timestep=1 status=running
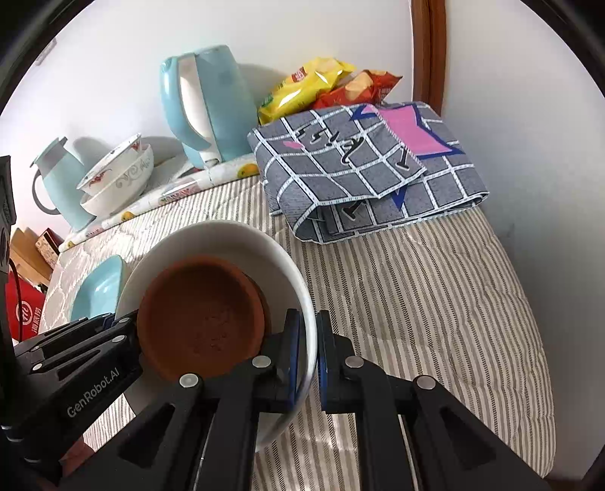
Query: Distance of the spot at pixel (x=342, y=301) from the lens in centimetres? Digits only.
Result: 20.7
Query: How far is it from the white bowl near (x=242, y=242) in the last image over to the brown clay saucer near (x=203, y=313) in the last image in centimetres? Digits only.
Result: 4.7
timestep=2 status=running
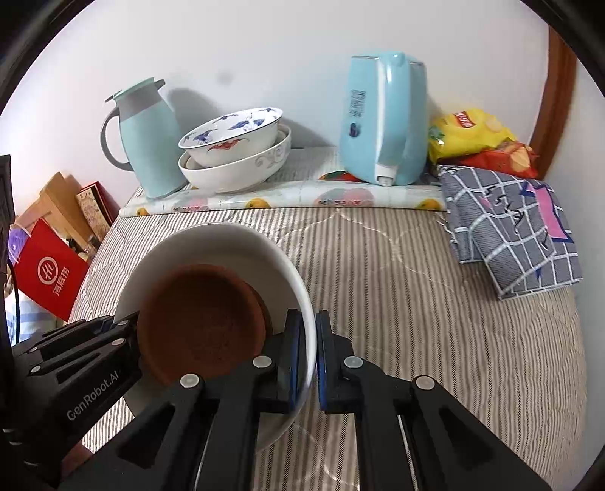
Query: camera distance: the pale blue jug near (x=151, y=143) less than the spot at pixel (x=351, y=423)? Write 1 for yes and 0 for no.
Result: 0
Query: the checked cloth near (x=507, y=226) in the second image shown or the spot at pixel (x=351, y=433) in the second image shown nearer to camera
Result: spot at pixel (x=351, y=433) in the second image shown
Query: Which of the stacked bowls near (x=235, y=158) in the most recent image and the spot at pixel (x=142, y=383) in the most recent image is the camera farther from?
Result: stacked bowls near (x=235, y=158) in the most recent image
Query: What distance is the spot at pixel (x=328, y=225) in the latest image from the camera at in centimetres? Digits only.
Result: 30.7
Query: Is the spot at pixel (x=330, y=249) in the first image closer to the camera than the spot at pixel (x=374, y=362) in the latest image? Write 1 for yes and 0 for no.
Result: 0
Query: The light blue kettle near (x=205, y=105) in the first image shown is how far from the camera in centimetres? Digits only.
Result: 25.7
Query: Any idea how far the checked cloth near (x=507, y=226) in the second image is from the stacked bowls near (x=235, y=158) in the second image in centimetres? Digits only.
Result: 39.2
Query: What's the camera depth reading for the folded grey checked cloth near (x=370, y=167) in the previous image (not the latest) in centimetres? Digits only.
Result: 24.9
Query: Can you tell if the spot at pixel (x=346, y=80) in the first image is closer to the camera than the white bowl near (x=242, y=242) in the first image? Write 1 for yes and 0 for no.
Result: 0
